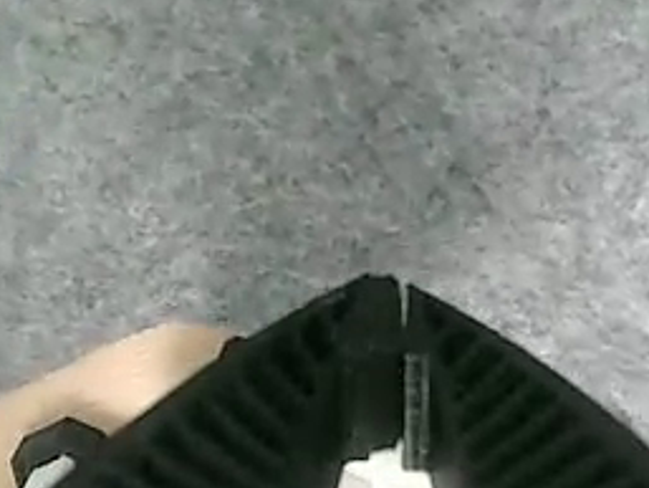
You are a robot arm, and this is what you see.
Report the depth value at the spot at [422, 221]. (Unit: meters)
0.214 m.

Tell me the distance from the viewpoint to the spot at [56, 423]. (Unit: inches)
10.3 in.

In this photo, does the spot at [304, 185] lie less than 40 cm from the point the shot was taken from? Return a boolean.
True

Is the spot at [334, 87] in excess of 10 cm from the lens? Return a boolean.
True

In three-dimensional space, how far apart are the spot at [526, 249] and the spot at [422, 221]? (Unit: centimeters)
2.0 cm.

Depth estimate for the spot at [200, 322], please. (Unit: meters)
0.233 m.

